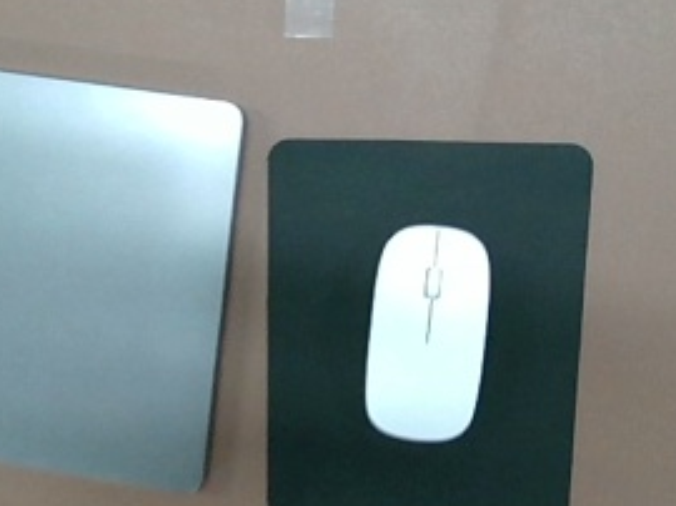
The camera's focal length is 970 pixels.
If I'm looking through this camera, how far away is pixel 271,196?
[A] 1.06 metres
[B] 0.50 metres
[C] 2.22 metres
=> B
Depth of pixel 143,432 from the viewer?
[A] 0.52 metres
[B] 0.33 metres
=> A
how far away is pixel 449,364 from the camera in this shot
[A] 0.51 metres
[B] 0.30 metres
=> A
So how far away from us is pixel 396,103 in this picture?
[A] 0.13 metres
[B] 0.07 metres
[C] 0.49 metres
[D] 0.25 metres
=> C
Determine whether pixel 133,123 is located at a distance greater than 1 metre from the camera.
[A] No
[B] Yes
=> A
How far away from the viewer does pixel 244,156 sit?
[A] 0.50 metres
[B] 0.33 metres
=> A
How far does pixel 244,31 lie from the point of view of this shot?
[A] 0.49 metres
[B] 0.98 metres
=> A
